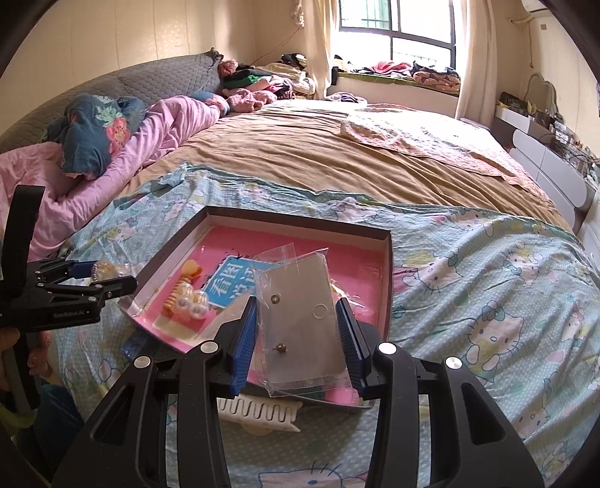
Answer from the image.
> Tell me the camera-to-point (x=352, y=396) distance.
~17.5 cm.
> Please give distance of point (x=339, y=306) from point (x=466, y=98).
~277.7 cm.
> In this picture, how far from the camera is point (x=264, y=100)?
~139.7 cm.
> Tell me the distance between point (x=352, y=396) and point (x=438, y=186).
~48.5 cm.
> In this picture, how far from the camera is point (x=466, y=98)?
~154.1 cm.
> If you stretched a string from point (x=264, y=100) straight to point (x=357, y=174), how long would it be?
~131.1 cm.
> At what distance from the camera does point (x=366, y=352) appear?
~7.3 cm.
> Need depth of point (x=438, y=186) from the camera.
~45.4 cm.
